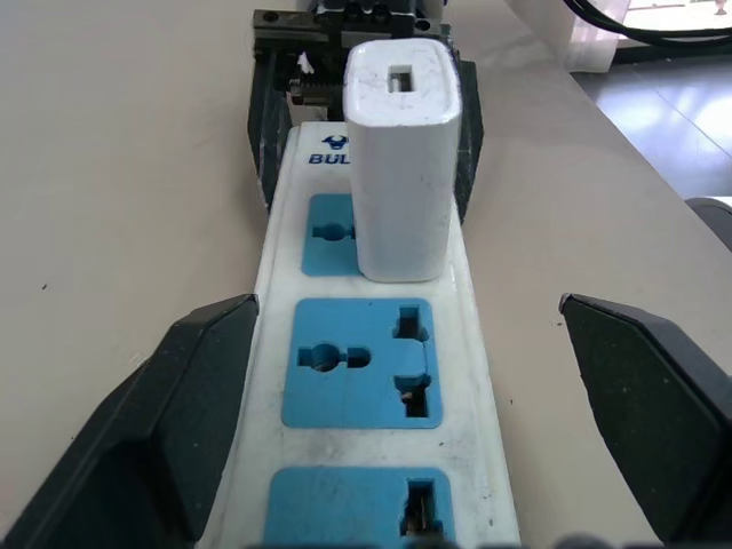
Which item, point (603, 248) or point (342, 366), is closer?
point (342, 366)

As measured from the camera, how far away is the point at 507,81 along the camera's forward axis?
261mm

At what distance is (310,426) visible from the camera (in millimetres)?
92

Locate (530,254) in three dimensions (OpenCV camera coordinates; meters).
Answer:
(0.063, -0.008, 0.172)

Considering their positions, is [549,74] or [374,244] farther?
[549,74]

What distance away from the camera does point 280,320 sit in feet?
0.364

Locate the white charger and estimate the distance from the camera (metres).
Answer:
[402,150], 0.089 metres

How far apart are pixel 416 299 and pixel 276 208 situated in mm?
54

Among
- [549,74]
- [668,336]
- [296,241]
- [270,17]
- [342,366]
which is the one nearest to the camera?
[668,336]

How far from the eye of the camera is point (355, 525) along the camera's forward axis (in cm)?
8.1

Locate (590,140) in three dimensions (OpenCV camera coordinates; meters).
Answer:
(0.110, -0.067, 0.220)

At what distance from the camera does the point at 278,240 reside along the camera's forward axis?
12.9cm

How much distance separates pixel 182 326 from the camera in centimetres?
7.9

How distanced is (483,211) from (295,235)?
91mm

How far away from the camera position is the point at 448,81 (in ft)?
0.305

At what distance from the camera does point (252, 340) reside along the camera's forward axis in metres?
0.107

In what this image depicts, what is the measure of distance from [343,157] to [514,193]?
83mm
